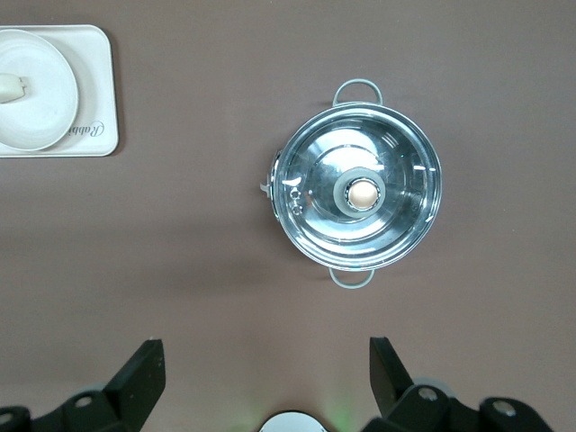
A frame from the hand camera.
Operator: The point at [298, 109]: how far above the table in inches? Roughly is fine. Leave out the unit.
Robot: 0
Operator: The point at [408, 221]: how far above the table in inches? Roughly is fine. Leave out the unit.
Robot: 4
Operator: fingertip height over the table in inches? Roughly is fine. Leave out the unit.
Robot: 19
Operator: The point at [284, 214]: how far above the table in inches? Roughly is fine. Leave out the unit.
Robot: 5
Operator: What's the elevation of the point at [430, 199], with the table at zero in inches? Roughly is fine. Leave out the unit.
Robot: 5
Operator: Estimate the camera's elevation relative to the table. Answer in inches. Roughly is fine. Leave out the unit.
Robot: 25
